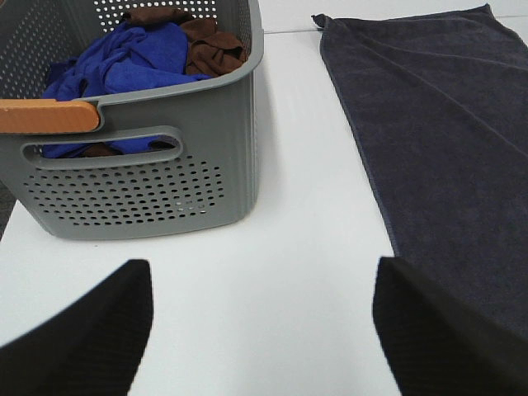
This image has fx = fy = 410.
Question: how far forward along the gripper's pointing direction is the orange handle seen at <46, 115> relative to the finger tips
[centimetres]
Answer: Approx. 16.0 cm.

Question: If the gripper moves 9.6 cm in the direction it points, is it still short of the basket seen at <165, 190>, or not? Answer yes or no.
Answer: Yes.

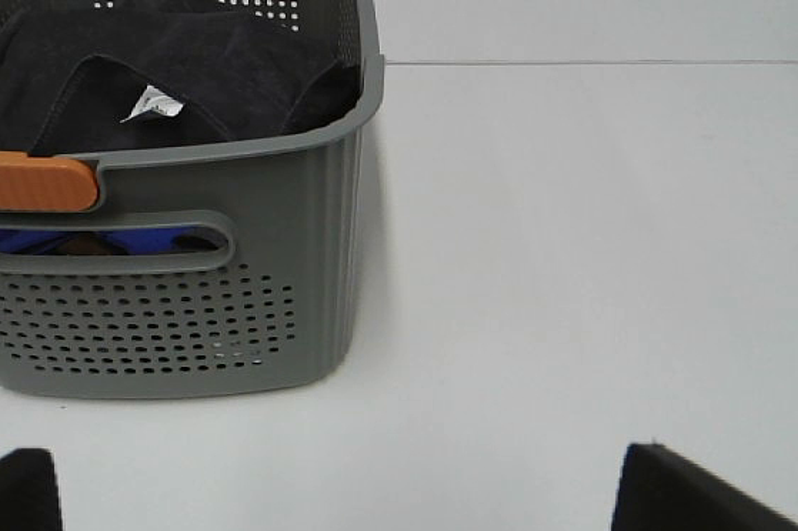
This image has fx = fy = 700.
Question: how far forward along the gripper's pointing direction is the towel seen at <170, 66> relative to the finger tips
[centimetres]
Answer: Approx. 40.9 cm.

